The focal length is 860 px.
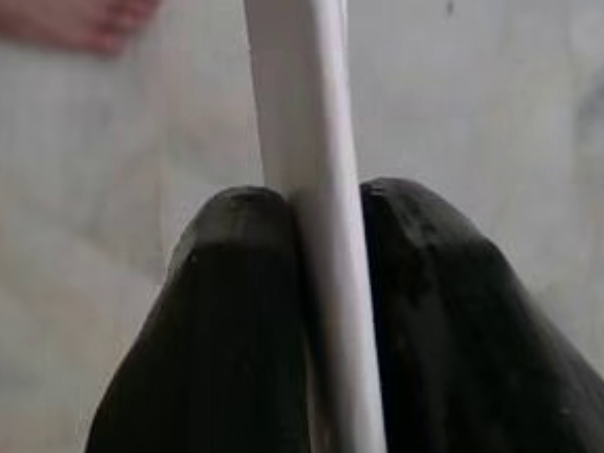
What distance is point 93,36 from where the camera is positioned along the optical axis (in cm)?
66.8

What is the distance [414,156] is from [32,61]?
0.324 metres

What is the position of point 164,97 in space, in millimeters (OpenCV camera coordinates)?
(-113, -106, 680)

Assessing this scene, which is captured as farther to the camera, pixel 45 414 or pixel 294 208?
pixel 45 414

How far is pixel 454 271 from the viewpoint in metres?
0.070

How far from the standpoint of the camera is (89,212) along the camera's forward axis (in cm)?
67.8

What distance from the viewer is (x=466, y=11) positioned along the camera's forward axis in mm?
675

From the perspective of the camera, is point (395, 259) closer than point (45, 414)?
Yes

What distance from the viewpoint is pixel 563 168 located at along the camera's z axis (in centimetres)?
66.7

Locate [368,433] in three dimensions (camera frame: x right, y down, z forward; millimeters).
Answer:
(5, 16, 68)

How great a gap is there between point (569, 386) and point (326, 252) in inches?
0.88

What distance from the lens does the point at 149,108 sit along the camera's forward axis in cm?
68.0

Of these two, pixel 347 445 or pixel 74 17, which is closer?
pixel 347 445

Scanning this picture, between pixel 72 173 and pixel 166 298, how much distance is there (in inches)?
25.01

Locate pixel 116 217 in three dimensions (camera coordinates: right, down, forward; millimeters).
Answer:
(-150, -8, 677)

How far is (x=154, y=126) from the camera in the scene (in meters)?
0.679

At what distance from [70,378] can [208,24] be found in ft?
1.002

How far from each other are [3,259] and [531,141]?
43.3 centimetres

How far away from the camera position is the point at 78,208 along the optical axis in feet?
2.228

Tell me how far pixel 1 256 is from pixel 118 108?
0.508ft

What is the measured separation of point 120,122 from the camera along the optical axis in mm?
680
